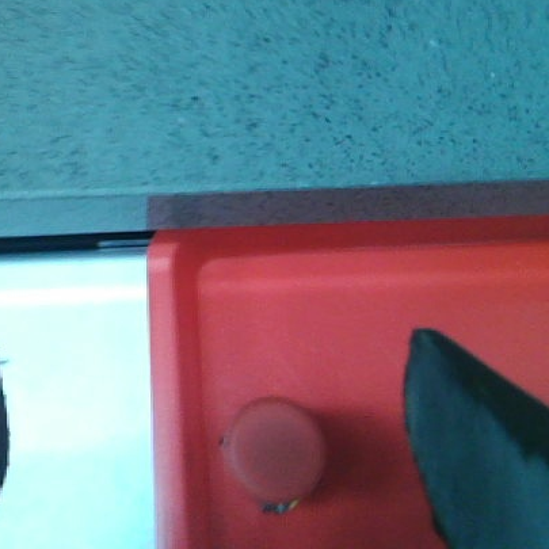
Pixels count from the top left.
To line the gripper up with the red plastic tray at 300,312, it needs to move 1.9 inches to the right.
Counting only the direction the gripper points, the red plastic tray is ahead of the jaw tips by 8.1 inches.
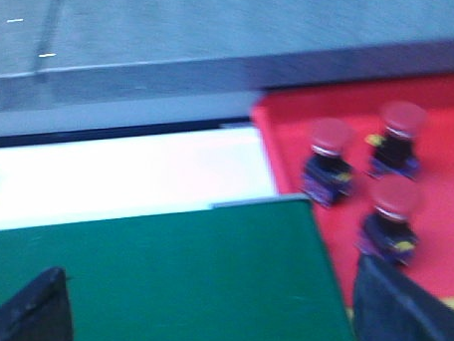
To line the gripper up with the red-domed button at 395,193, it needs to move 5.2 inches to the right.
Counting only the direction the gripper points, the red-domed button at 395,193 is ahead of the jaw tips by 9.1 inches.
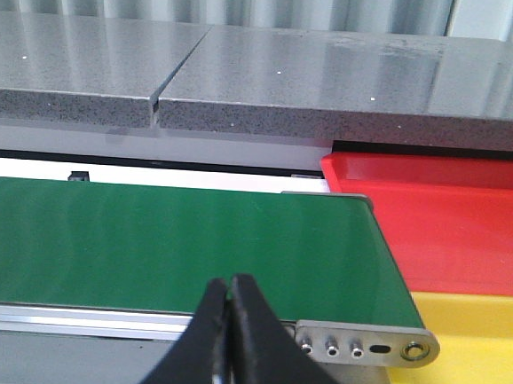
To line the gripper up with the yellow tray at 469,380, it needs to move 6.4 inches to the right.
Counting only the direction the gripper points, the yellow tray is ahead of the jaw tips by 5.6 inches.
